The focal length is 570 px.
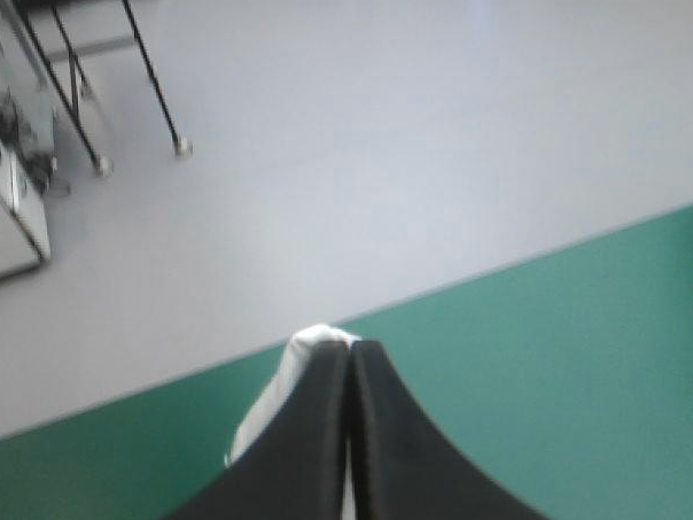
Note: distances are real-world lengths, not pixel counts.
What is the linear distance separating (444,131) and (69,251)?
1585 millimetres

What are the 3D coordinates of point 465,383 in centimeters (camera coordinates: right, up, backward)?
(12.9, -13.4, -62.6)

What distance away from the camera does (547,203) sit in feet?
6.532

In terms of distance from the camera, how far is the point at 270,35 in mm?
3474

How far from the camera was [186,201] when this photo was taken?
2312mm

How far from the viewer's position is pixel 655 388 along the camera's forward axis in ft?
1.953

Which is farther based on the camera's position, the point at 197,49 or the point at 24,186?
the point at 197,49

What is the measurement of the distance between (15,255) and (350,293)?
1.232 meters

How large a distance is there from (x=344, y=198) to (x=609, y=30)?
74.12 inches

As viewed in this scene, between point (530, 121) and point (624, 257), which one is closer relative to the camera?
point (624, 257)

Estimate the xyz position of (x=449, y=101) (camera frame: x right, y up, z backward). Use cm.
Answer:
(47.7, 73.7, -260.5)

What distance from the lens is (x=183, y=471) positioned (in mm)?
589

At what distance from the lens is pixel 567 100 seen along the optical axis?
8.176ft

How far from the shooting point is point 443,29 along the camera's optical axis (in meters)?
3.236

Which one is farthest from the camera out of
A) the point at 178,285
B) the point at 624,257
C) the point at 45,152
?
the point at 45,152

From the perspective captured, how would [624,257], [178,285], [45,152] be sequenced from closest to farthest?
[624,257], [178,285], [45,152]

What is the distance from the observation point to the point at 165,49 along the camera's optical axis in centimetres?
348.2

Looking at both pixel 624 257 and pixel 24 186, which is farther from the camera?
pixel 24 186

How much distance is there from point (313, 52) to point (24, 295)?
2.007m

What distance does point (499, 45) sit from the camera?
9.837ft

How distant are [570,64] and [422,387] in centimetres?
258.3

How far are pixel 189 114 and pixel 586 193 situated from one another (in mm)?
1920

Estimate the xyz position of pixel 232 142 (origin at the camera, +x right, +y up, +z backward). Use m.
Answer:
(-0.526, 0.541, -2.596)
